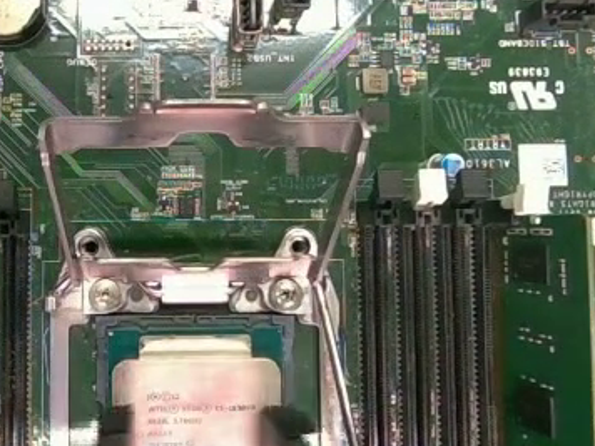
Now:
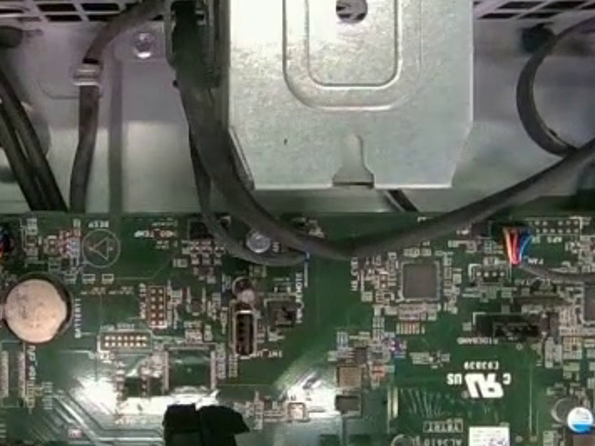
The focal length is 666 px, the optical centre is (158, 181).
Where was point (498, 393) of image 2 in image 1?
[551, 104]
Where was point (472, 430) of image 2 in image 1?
[521, 148]
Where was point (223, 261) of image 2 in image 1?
out of view
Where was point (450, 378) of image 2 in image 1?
[493, 86]
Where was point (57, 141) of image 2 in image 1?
out of view
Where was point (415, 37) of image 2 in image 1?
out of view
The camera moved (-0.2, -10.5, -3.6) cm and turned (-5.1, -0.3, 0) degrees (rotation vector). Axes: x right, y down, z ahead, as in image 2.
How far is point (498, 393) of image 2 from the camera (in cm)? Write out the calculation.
Same point in image 1: (551, 104)
Lens distortion: small
Without the rotation = (551, 104) rotated by (5.1, 0.3, 0) degrees = (561, 43)
Disparity in y = 43 - 393 = -350 px
Pixels from centre = 43 - 181 = -138 px
Depth = (focal length * move down - pixels from centre * move ahead) / disparity = (666 * (-10.5) - (-138) * (-3.6)) / (-350) = (-6993 - 496.8) / (-350) = -7489.8 / (-350) = 21.4 cm
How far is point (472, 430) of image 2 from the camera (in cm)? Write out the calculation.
Same point in image 1: (521, 148)
Lens distortion: small
Without the rotation = (521, 148) rotated by (5.1, 0.3, 0) degrees = (529, 88)
Disparity in y = 88 - 430 = -342 px
Pixels from centre = 88 - 181 = -93 px
Depth = (focal length * move down - pixels from centre * move ahead) / disparity = (666 * (-10.5) - (-93) * (-3.6)) / (-342) = (-6993 - 334.8) / (-342) = -7327.8 / (-342) = 21.4 cm
